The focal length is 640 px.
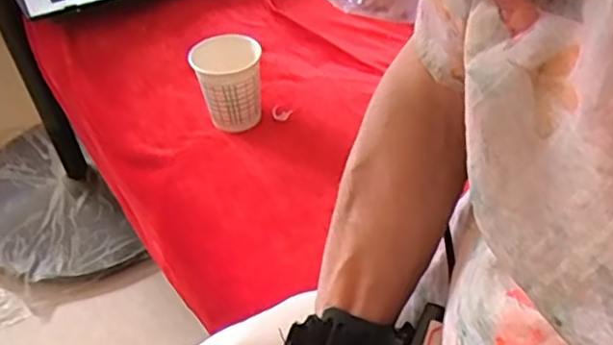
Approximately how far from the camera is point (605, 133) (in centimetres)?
20.2

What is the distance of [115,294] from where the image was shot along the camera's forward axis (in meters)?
1.01

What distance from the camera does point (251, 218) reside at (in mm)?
598

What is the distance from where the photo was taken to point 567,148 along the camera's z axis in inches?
8.49

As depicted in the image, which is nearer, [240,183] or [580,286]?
[580,286]

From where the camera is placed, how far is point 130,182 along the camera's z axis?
2.281ft

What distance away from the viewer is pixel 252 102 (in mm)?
669

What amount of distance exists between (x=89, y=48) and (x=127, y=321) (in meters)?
0.43

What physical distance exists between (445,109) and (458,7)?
71 millimetres

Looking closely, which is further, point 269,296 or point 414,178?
point 269,296

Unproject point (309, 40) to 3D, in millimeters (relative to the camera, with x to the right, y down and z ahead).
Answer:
(4, -157, 780)

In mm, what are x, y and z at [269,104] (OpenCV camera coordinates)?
(-39, -73, 702)

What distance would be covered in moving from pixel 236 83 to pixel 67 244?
0.58 metres

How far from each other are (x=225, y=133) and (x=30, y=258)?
21.70 inches

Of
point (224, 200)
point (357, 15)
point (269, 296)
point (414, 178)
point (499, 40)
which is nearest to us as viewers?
point (499, 40)

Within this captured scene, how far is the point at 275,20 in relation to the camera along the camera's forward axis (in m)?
0.80

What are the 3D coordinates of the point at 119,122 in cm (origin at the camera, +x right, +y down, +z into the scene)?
(-20.5, -5.4, 71.5)

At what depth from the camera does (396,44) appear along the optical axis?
77.6 centimetres

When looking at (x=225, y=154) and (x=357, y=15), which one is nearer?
(x=225, y=154)

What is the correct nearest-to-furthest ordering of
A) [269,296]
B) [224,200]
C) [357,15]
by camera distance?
[269,296], [224,200], [357,15]

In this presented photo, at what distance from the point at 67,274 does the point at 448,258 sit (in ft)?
2.58

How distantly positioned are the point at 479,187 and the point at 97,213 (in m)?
0.96

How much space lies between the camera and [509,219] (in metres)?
0.22
